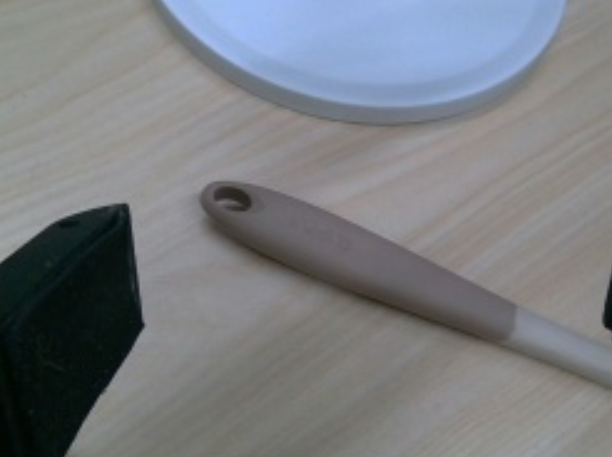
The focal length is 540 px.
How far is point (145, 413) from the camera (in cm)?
17.0
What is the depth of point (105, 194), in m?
0.198
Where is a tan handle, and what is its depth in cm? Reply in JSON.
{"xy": [272, 222], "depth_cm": 18.6}
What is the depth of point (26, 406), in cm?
6.6
